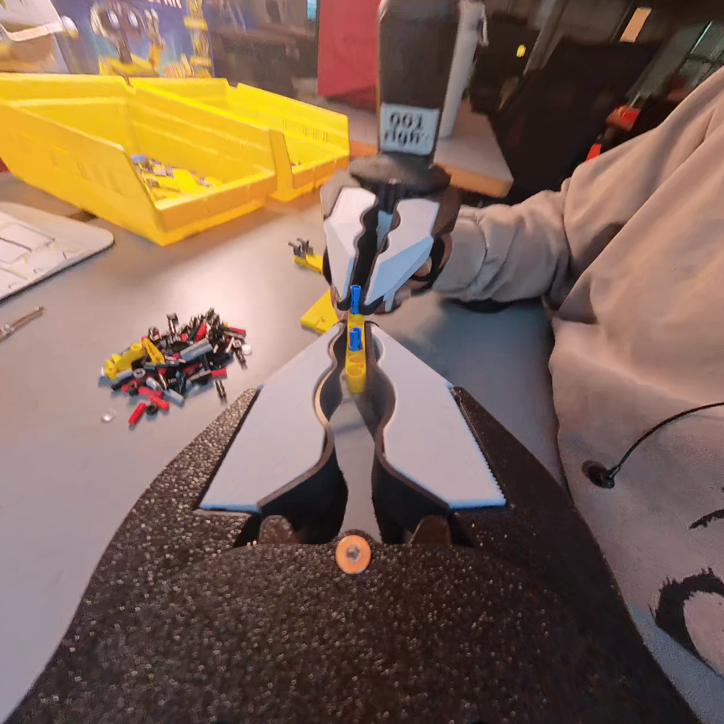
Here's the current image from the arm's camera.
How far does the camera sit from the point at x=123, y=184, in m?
0.312 meters
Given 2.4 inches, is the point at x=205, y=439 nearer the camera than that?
no
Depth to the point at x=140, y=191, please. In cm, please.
30.7 centimeters
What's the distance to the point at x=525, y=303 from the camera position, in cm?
41.4 centimeters
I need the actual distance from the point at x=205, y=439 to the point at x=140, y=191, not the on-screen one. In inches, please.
13.8 inches
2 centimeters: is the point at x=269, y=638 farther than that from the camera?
yes
